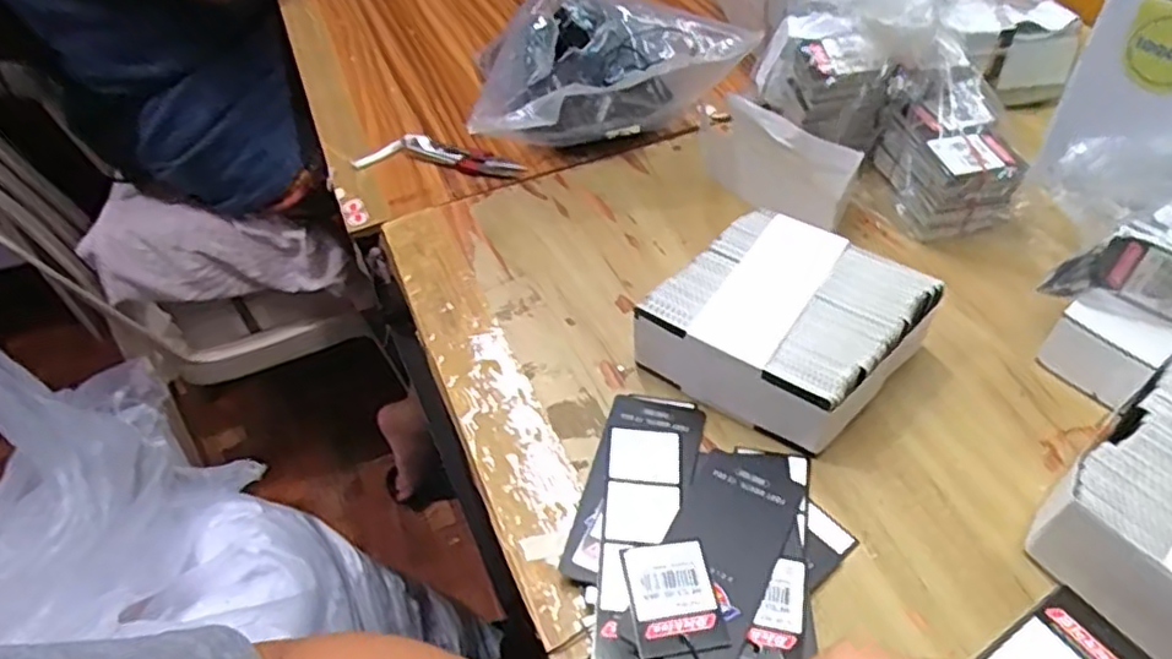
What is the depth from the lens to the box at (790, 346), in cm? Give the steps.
Edges: (656, 286), (881, 389)
True size parallel to the image plane ≈ 13.2 cm
Apparent size = √((881 − 656)² + (389 − 286)²) = 247 px
Focal length ≈ 760 px
Distance from the camera = focal length × true size / apparent size = 760 × 13.2 / 247 = 40.6 cm
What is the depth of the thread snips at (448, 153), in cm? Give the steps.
Edges: (351, 160), (526, 170)
True size parallel to the image plane ≈ 13.5 cm
Apparent size = √((526 − 351)² + (170 − 160)²) = 175 px
Distance from the camera = focal length × true size / apparent size = 760 × 13.5 / 175 = 58.6 cm
